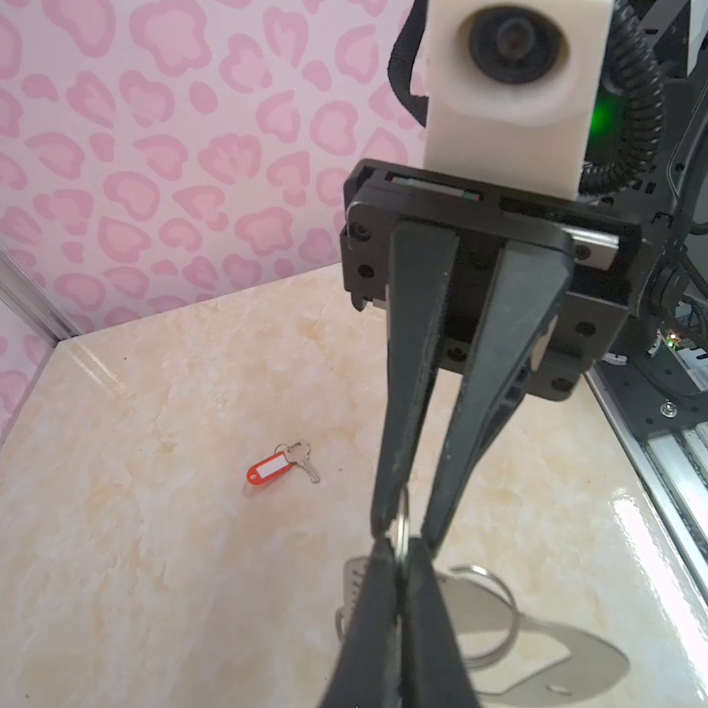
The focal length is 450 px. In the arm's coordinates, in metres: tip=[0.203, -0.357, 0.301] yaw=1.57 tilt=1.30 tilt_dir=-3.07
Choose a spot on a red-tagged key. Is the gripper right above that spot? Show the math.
Red-tagged key: at (272, 466)
Spot straight below the gripper: below the picture
Offset right in the picture ≈ -0.191 m
Offset up in the picture ≈ 0.198 m
Picture right, in the arm's axes = (cos(yaw), sin(yaw)) = (cos(1.57), sin(1.57)) = (0.001, 1.000)
Picture up, in the arm's axes = (-sin(yaw), cos(yaw)) = (-1.000, 0.001)
Move = offset right * picture right + offset up * picture up = -0.191 * (0.001, 1.000) + 0.198 * (-1.000, 0.001) = (-0.198, -0.191) m
Target = tip + move = (0.203, -0.357) + (-0.198, -0.191) = (0.005, -0.548) m
Distance to move = sqrt((-0.198)^2 + (-0.191)^2) = 0.275 m
Lined up (within 0.02 m)? 0.275 >= 0.02, so no
